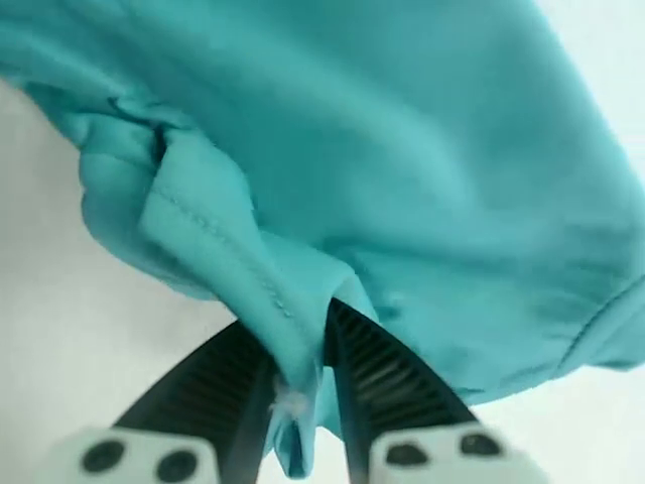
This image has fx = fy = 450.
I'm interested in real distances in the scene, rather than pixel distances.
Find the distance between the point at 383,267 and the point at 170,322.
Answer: Around 81 millimetres, point to point.
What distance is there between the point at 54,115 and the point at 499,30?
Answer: I'd say 139 millimetres.
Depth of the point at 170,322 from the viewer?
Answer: 169 millimetres, roughly.
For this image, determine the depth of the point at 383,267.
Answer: Estimated at 156 millimetres.
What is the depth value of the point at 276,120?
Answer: Approximately 143 millimetres.
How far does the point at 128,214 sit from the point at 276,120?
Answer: My estimate is 56 millimetres.
